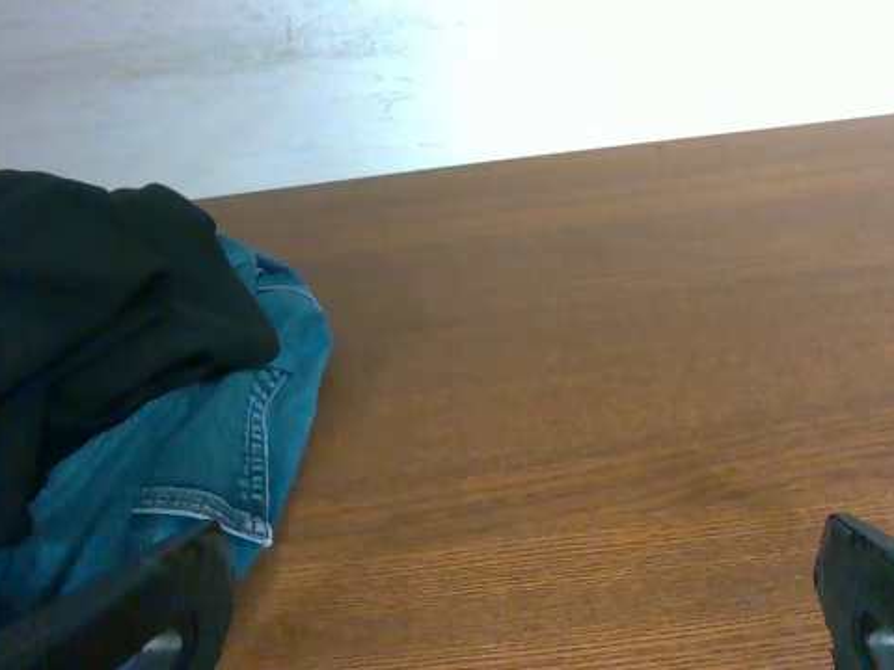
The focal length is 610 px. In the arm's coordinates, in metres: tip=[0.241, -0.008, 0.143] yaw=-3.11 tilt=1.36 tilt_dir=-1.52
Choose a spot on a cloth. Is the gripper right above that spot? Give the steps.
Cloth: pixel (94, 308)
Spot straight below the gripper: below the picture
Offset right in the picture ≈ -0.182 m
Offset up in the picture ≈ 0.145 m
Picture right, in the arm's axes = (cos(yaw), sin(yaw)) = (cos(-3.11), sin(-3.11)) = (-1.000, -0.032)
Picture up, in the arm's axes = (-sin(yaw), cos(yaw)) = (0.032, -1.000)
Move = offset right · picture right + offset up · picture up = -0.182 · (-1.000, -0.032) + 0.145 · (0.032, -1.000) = (0.187, -0.139) m
Goal = tip + move = (0.241, -0.008) + (0.187, -0.139) = (0.428, -0.147) m
Distance to move = √(0.187² + (-0.139)²) = 0.233 m
Lined up (within 0.02 m)? 0.233 ≥ 0.02, so no
